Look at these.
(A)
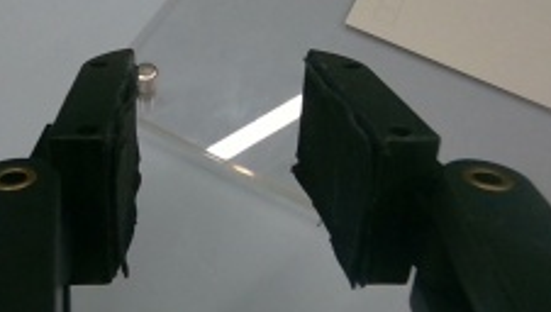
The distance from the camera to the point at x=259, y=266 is 165 mm.
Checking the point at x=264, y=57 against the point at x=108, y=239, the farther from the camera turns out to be the point at x=264, y=57.
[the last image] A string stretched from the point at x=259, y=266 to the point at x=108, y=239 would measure 88 mm.
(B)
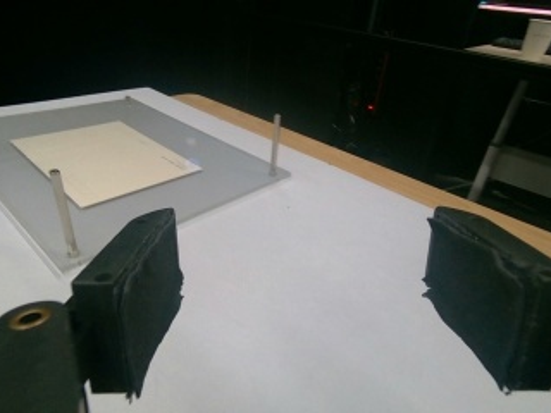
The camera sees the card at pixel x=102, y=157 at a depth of 405 mm.
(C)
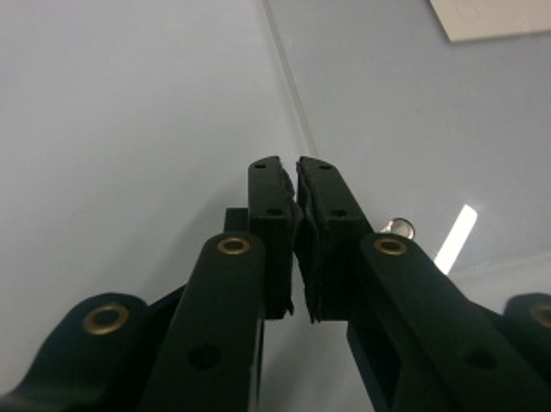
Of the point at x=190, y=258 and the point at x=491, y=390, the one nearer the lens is the point at x=491, y=390.
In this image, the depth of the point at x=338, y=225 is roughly 84 mm.
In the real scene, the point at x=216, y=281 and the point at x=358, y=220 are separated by 36 mm, point to point.
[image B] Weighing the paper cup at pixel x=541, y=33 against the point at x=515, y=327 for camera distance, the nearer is the point at x=515, y=327.
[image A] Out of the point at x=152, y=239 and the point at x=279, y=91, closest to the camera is the point at x=152, y=239.
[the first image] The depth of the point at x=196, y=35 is 209 mm.
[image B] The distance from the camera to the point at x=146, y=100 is 591 mm.
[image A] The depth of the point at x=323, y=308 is 163 mm.
